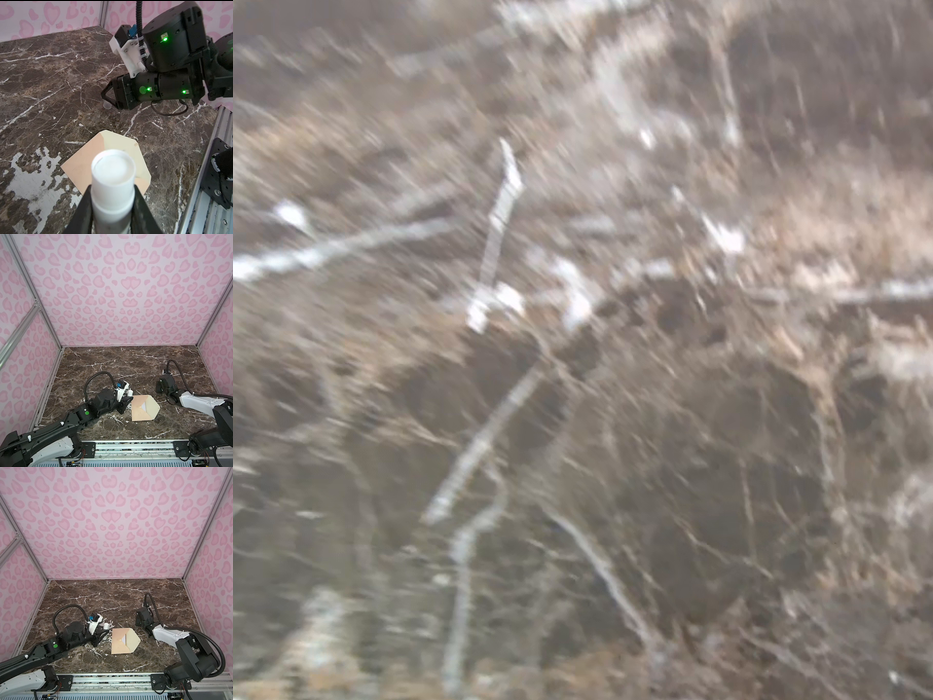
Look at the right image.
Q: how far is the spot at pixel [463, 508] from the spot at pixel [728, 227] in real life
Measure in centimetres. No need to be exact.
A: Close to 9 cm.
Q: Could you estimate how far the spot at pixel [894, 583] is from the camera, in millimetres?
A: Estimated at 144 mm.
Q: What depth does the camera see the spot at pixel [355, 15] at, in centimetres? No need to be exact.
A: 23 cm from the camera.
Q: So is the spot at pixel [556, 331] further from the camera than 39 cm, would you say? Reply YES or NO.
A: NO
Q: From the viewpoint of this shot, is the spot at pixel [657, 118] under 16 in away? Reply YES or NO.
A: YES
